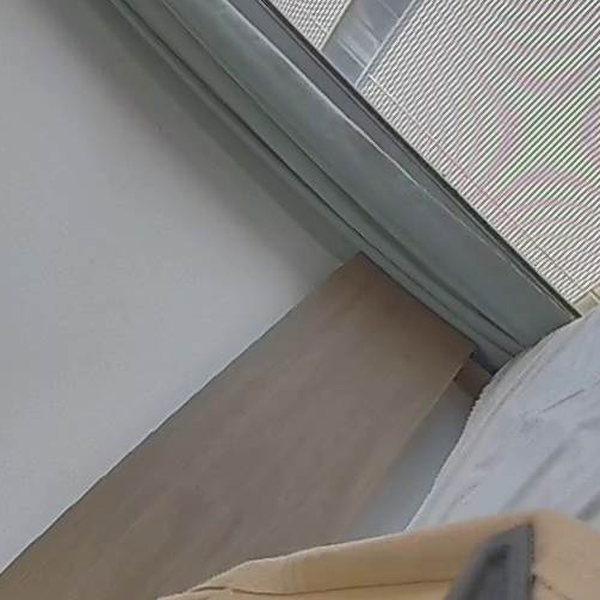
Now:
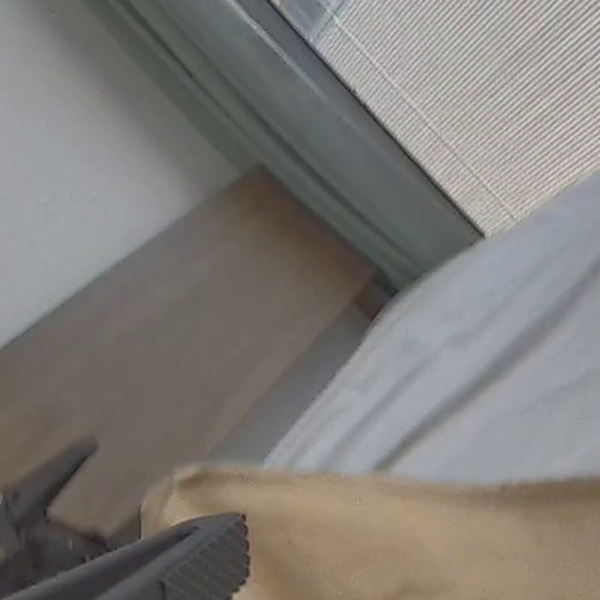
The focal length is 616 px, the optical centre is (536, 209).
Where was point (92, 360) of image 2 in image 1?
[226, 452]
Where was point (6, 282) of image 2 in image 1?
[133, 380]
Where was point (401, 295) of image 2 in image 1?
[503, 372]
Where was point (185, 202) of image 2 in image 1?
[295, 293]
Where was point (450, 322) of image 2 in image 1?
[574, 404]
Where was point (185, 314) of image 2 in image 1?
[306, 402]
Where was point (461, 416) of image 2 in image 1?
out of view
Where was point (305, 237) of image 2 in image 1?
[407, 320]
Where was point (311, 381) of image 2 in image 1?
[425, 456]
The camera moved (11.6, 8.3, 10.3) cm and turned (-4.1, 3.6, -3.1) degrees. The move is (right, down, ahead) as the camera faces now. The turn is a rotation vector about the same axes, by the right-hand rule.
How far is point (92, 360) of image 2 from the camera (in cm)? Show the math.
Match in image 1: (226, 452)
Lens distortion: too large to triangulate
Depth ~ 94.1 cm
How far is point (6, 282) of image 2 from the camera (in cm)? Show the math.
Match in image 1: (133, 380)
Lens distortion: too large to triangulate
Depth ~ 93.8 cm
